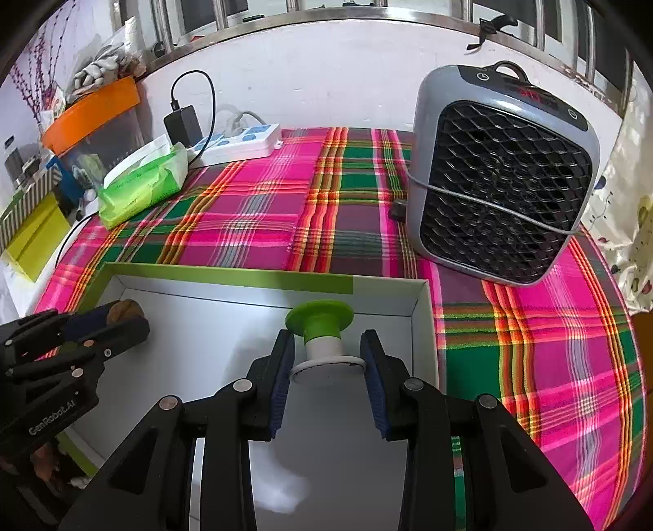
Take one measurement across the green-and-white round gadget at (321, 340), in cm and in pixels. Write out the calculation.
Physical span ≈ 3.6 cm
Edges: (312, 301), (331, 382)
Span in the image = √((331 - 312)² + (382 - 301)²) = 83 px
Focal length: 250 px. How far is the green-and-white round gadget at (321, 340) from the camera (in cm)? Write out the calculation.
Distance = focal length × physical span / span in the image = 250 × 3.6 / 83 = 10.8 cm
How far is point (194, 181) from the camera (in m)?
0.288
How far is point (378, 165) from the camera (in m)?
0.266
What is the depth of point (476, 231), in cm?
12.4
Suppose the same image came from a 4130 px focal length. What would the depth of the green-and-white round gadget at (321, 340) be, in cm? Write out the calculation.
Distance = focal length × physical span / span in the image = 4130 × 3.6 / 83 = 179.1 cm
